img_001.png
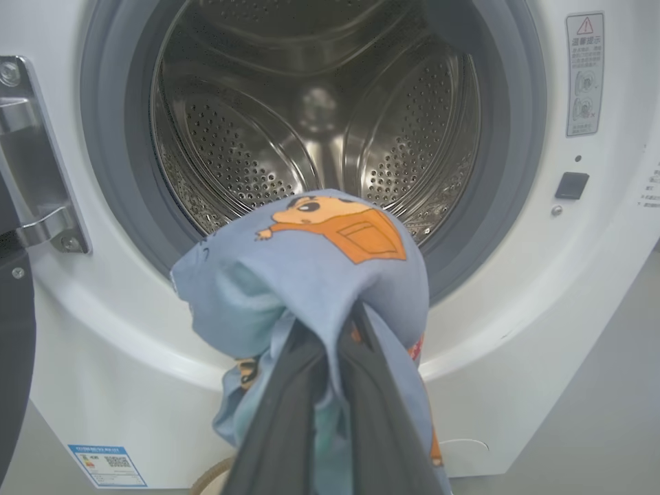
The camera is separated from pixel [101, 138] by 21.7 centimetres.
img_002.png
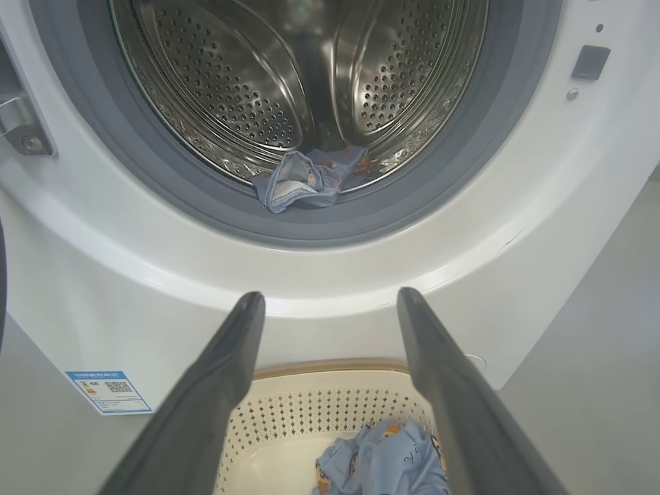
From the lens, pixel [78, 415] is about 46.3 centimetres away.
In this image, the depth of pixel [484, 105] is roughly 23.8 centimetres.
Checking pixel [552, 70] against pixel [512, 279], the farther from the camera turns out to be pixel [512, 279].
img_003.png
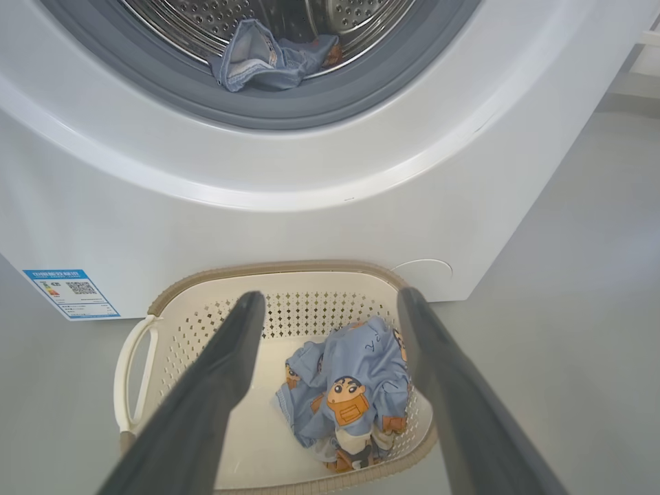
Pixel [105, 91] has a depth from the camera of 24.4 centimetres.
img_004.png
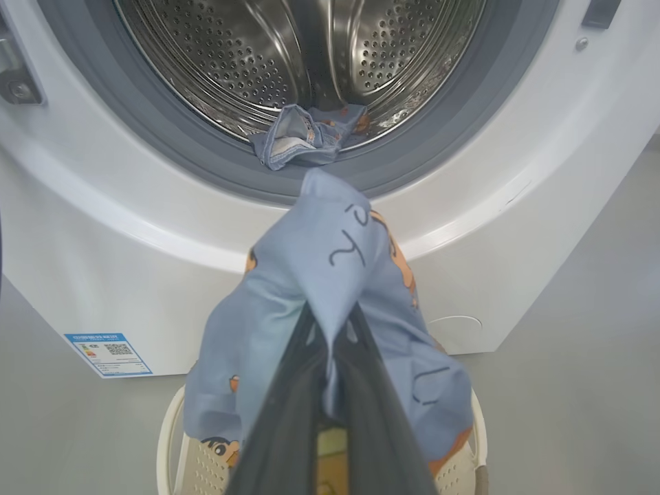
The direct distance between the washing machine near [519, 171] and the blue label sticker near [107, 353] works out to 48.0 centimetres.
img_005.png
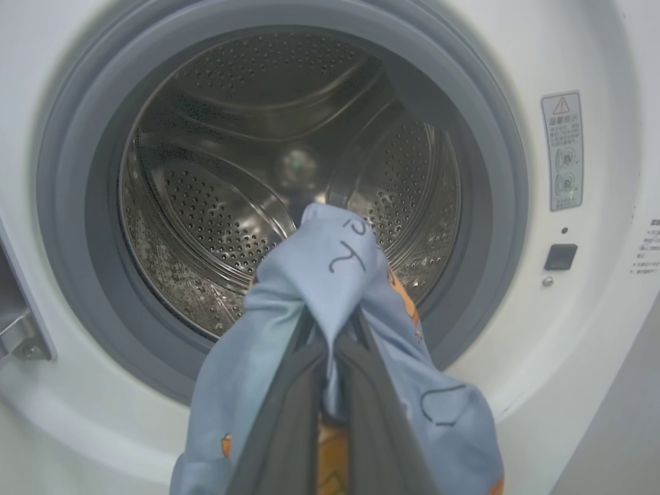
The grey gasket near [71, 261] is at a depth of 20.9 centimetres.
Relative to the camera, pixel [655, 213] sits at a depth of 21.7 centimetres.
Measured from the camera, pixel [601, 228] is 23.0 centimetres away.
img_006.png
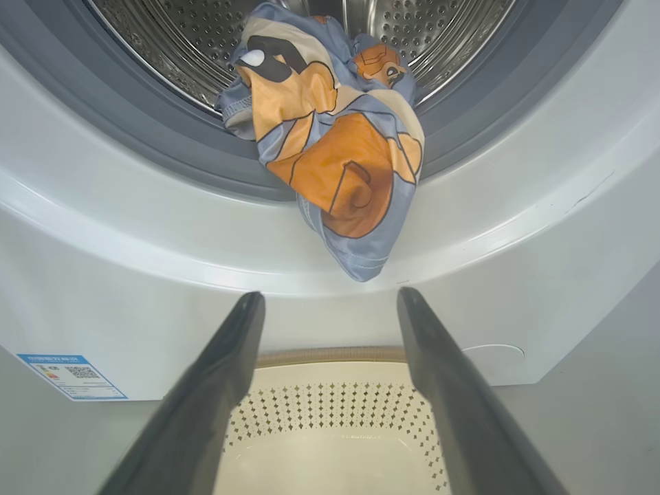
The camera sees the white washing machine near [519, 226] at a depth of 21.7 centimetres.
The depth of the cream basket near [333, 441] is 38.0 centimetres.
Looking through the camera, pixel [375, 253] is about 19.0 centimetres away.
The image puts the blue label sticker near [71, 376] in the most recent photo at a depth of 34.5 centimetres.
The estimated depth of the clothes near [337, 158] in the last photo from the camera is 17.0 centimetres.
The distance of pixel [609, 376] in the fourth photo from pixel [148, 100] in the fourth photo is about 67.0 centimetres.
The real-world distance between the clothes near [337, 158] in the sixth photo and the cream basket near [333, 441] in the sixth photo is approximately 33.4 centimetres.
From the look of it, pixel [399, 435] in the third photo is 34.6 centimetres from the camera.
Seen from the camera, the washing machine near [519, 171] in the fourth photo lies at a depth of 28.4 centimetres.
